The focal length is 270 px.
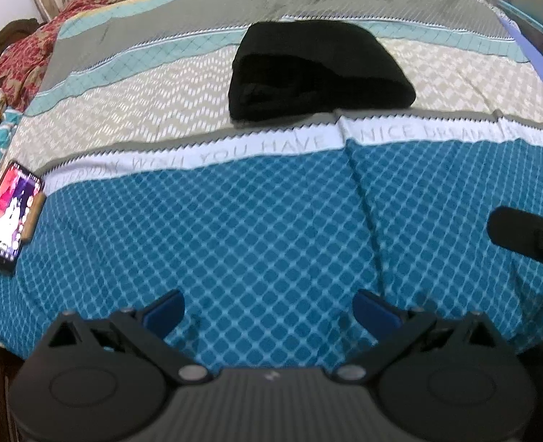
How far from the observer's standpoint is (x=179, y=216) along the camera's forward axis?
23.7 cm

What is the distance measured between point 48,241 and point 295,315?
0.959 ft

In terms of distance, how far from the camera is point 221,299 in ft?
0.625

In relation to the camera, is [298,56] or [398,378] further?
[298,56]

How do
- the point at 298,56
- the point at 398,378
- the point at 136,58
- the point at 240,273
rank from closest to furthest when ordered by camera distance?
the point at 398,378 → the point at 240,273 → the point at 298,56 → the point at 136,58

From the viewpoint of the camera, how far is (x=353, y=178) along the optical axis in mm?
232

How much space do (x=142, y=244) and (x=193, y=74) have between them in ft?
1.048

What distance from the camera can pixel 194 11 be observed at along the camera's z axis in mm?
484

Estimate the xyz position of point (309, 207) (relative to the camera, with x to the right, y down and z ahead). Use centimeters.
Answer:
(3.2, -1.2, 22.1)

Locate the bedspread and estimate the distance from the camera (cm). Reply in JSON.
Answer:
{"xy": [265, 227], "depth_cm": 21.7}

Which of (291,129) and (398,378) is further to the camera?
(291,129)

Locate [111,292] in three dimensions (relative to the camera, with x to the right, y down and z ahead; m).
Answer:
(-0.140, 0.061, 0.196)

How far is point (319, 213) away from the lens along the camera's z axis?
0.216 metres

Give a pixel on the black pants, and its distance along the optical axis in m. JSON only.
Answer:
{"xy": [319, 70], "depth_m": 0.246}

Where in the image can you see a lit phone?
(10, 216)

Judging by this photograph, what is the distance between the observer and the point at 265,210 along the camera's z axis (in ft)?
0.741

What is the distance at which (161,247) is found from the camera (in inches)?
8.71

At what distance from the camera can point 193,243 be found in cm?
21.9

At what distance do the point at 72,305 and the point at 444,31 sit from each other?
0.830 m

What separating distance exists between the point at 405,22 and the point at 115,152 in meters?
0.632
